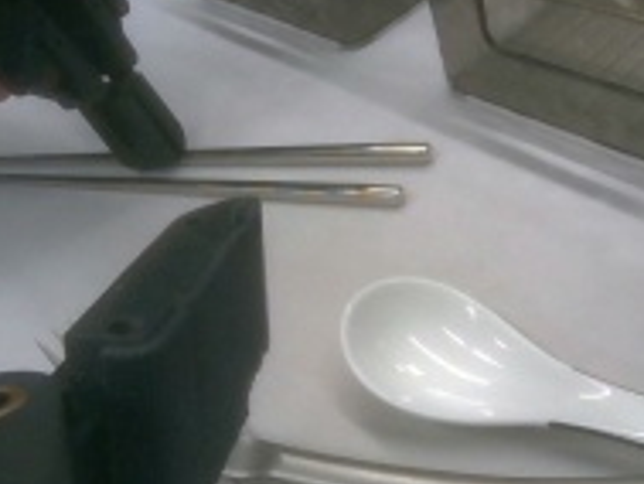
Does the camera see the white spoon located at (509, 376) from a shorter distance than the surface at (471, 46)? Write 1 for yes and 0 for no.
1
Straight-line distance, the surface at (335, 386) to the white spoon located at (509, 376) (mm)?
Around 57mm, point to point.
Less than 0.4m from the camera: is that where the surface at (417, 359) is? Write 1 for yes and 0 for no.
1
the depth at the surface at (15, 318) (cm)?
30.2cm from the camera.
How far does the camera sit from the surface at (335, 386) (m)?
The camera is 0.234m from the surface at (335, 386).
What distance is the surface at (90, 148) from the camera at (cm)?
37.5cm, roughly.
